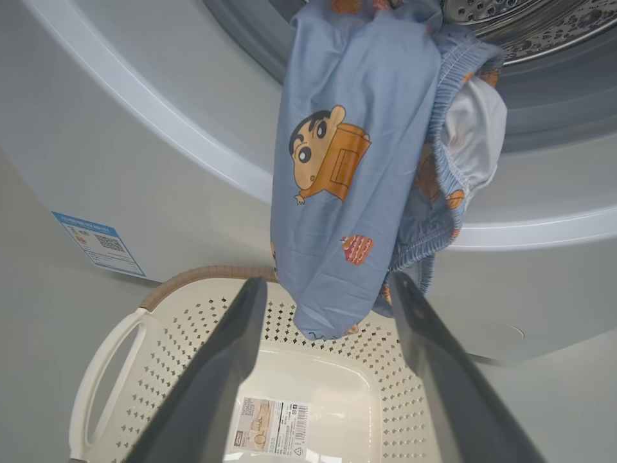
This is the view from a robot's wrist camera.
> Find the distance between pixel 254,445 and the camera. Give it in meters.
Looks like 0.330 m.
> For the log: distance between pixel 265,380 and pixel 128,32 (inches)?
It's about 13.7 in.
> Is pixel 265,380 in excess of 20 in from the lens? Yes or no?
No
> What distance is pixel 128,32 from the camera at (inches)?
Depth: 7.6 in.
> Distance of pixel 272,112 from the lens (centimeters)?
I'd estimate 22.4 cm.
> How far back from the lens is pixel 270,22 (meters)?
0.179 m or so.
